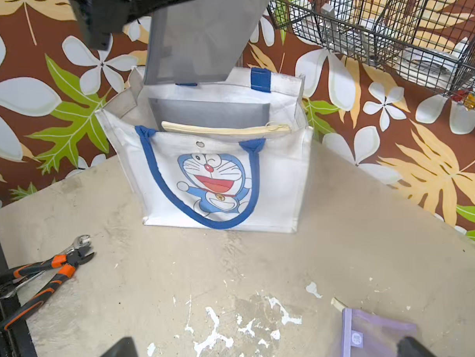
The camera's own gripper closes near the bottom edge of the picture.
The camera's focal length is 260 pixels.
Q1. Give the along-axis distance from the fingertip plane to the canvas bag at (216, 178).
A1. about 34.9 centimeters

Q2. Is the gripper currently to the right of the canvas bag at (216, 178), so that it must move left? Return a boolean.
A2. true

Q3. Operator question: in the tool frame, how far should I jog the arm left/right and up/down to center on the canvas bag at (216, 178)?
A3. left 8.6 centimeters, down 7.5 centimeters

